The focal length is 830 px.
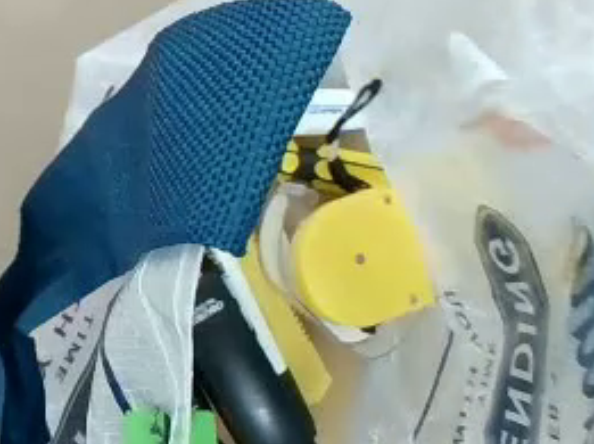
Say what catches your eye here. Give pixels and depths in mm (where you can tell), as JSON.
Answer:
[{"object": "navy blue woven strap handle", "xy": [187, 151], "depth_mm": 126}, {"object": "yellow round-capped container", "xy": [358, 265]}]

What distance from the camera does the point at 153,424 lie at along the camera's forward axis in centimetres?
13.4

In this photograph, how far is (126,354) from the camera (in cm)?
14.0

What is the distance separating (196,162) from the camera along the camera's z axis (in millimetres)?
126

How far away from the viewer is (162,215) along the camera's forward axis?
12.8 centimetres

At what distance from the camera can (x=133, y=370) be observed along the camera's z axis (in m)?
0.139

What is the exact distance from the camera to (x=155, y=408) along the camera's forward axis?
0.449 ft

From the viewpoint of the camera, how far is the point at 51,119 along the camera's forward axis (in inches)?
14.55
